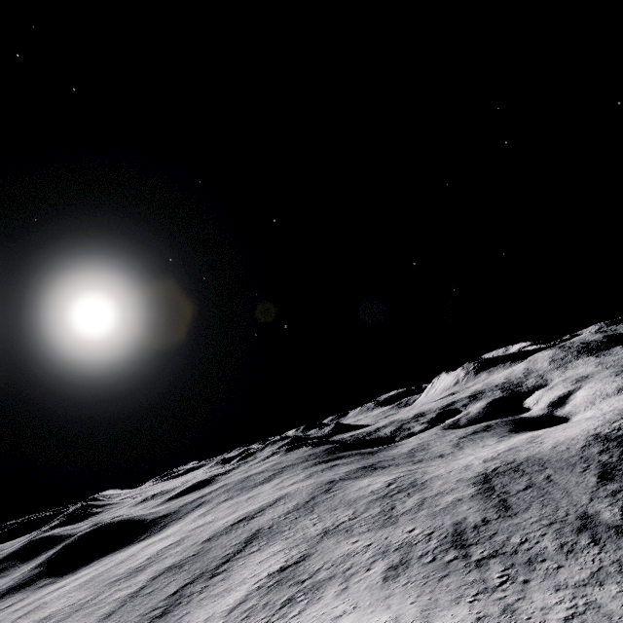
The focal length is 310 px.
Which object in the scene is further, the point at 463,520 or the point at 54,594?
the point at 54,594

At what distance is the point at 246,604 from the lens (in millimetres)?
36844

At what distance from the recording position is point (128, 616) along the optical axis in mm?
46750

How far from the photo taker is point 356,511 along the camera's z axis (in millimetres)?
52125

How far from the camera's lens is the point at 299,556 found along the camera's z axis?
43844 mm

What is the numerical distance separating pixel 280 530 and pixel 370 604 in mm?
36336

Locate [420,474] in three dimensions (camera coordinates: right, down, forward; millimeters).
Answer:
(21734, 32649, 62375)

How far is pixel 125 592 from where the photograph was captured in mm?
57438

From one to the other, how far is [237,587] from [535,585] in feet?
122

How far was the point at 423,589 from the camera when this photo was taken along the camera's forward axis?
26.2 meters

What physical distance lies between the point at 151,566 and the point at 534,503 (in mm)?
75641

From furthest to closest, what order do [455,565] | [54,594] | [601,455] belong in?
[54,594] → [601,455] → [455,565]

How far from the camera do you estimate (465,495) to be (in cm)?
4306

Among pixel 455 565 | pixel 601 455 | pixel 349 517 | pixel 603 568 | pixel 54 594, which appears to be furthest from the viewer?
pixel 54 594

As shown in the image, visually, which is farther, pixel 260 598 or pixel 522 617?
pixel 260 598

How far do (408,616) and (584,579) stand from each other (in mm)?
12792

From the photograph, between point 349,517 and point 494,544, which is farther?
point 349,517

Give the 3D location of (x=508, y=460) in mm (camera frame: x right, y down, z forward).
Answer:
(32333, 24509, 51094)

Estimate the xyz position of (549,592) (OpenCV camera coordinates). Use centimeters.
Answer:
(1665, 1965, 2180)

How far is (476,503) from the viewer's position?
130 feet

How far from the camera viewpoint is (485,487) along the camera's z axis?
43.8 metres

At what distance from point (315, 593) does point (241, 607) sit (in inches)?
426

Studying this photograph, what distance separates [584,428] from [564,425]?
54.7 feet
